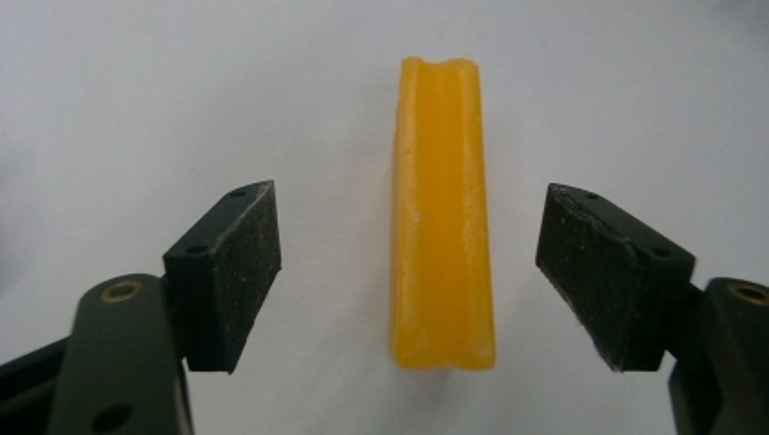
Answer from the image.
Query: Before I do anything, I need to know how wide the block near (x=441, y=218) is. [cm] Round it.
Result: 3
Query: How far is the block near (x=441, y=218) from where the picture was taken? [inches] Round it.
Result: 5
